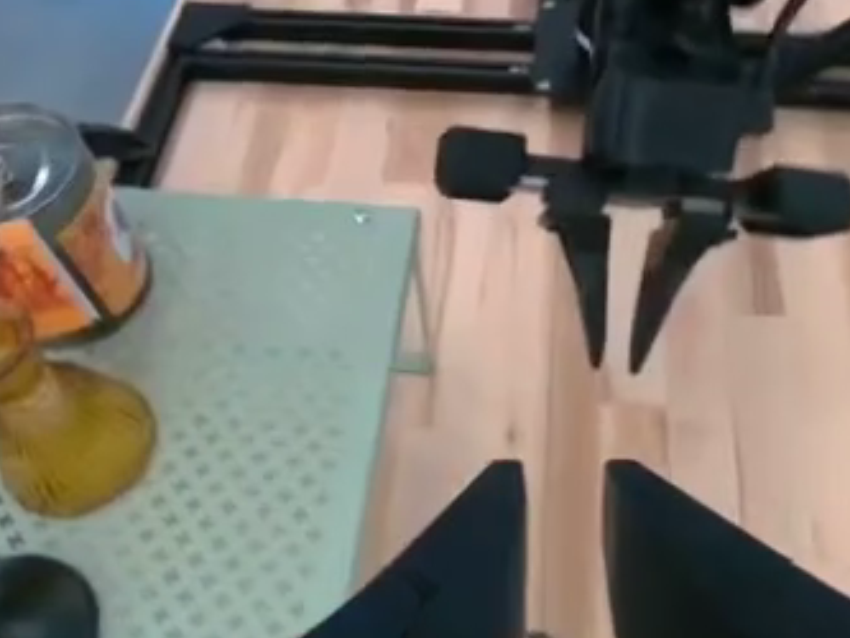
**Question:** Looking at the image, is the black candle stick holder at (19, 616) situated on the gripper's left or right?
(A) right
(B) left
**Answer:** B

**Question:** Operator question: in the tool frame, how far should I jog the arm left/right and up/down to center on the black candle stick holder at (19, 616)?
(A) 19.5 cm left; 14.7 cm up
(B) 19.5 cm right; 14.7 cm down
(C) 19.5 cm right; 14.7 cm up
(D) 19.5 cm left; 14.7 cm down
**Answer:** D

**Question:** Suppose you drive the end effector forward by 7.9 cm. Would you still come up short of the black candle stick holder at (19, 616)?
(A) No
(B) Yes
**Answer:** B

